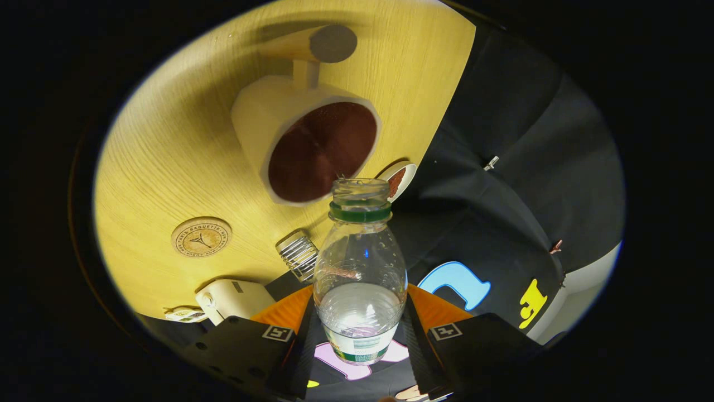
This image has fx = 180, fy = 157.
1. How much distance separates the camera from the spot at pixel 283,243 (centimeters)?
Roughly 33.5 centimeters from the viewpoint.
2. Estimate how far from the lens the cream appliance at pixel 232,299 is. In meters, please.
Around 0.226 meters.
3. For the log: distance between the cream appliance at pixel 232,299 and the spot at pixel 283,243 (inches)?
6.8 inches
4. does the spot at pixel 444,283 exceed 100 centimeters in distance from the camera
nope
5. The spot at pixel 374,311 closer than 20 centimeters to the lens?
yep
